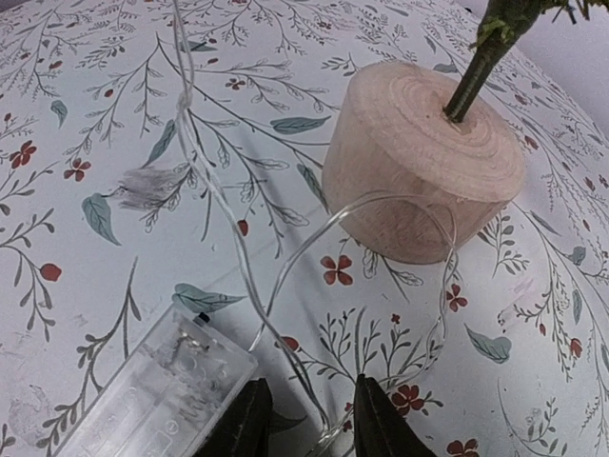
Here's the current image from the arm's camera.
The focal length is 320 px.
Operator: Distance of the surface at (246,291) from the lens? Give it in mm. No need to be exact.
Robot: 117
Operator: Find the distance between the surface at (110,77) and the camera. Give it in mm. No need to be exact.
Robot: 170
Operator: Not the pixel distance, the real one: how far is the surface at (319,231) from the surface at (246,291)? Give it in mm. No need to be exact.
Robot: 40
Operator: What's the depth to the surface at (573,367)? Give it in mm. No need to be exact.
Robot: 118
